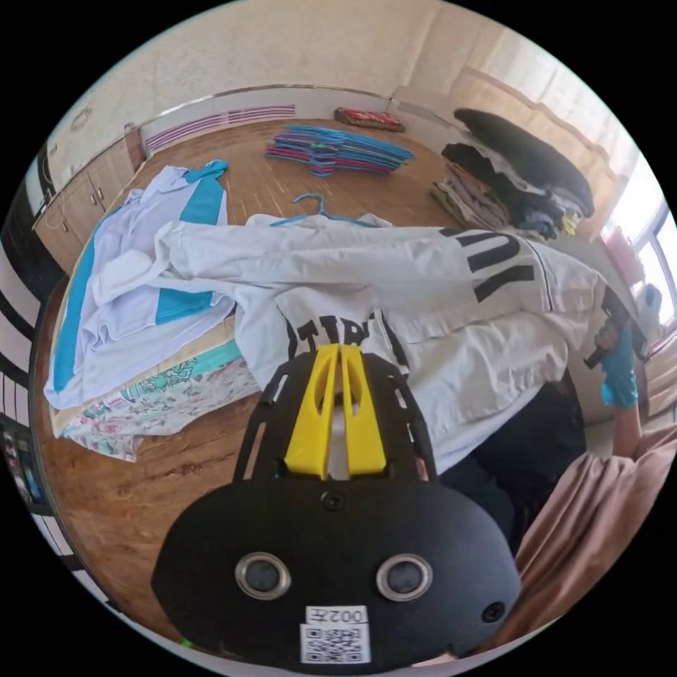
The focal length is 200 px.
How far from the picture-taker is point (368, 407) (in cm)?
8.0

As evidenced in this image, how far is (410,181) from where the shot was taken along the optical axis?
0.534 metres

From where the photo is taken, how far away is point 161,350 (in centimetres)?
19.9

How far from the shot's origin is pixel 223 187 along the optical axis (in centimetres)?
37.4

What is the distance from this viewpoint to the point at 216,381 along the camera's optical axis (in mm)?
292

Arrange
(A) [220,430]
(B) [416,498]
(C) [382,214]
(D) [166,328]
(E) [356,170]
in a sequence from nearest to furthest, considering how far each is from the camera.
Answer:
1. (B) [416,498]
2. (D) [166,328]
3. (C) [382,214]
4. (E) [356,170]
5. (A) [220,430]

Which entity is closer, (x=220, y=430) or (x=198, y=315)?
(x=198, y=315)

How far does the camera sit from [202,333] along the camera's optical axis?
210 mm

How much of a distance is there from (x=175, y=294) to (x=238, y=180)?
0.417 m

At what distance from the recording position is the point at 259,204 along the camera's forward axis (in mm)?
345

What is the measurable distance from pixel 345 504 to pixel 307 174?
2.162 ft

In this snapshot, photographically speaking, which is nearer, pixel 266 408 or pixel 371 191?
pixel 266 408

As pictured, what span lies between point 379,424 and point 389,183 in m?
0.679

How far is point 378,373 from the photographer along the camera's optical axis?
9.7 centimetres

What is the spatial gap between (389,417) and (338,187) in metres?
0.551

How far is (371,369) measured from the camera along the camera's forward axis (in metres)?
0.100

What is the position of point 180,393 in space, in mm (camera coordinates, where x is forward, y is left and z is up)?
(257, 264, -83)

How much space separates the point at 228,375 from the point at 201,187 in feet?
1.704

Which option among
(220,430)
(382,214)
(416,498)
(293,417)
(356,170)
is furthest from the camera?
(220,430)

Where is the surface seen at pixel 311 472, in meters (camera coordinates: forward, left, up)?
(0.059, 0.010, -0.044)

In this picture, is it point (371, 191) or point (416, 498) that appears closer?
point (416, 498)

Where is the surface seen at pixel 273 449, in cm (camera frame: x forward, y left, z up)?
(6.3, 2.4, -3.8)
